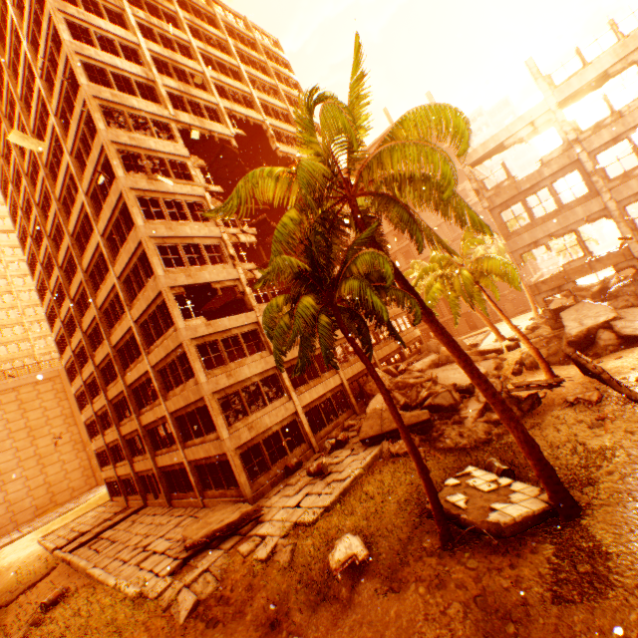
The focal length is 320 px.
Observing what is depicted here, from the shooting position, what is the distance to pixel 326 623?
8.15 metres

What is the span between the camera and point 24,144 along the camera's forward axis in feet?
26.0

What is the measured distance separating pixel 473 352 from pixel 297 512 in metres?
17.3

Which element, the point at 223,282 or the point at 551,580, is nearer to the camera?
the point at 551,580

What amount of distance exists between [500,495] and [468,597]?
3.05m

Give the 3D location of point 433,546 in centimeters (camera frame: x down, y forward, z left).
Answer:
(606, 848, -304)

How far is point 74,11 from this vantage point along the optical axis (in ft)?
63.4

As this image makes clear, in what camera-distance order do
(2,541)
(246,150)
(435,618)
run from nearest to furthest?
(435,618) → (246,150) → (2,541)

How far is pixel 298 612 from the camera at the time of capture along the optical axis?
346 inches

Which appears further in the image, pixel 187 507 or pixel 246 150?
pixel 246 150

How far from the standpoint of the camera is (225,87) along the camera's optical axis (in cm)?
2747

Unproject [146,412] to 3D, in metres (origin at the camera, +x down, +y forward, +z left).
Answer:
(6.36, 21.77, 11.80)

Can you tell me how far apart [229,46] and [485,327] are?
4244cm

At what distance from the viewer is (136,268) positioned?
61.2ft

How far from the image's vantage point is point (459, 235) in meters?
42.8

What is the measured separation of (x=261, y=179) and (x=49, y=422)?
54.7m

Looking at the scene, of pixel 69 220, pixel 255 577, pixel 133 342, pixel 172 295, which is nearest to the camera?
pixel 255 577

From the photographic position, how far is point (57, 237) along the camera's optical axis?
27.7 metres

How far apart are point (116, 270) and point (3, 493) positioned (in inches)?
1648

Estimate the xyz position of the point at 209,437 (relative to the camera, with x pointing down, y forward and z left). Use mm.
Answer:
(6261, 16906, 5785)

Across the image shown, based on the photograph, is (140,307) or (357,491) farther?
(140,307)

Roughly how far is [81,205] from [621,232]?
32303 mm

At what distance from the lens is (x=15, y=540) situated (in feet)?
107
